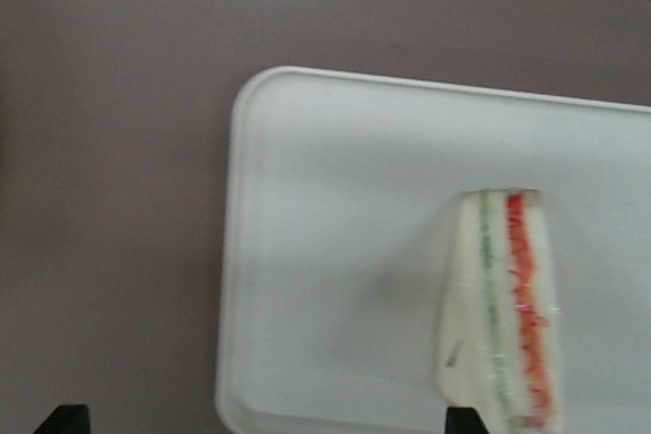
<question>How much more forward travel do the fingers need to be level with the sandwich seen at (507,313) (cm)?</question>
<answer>16.8</answer>
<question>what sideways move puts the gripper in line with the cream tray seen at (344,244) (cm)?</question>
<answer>3.2 right</answer>
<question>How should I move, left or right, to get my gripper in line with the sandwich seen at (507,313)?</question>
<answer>right</answer>
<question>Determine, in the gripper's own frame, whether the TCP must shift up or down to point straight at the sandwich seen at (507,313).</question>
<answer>down</answer>
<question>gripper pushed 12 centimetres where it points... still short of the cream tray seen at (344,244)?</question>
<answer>Yes.</answer>
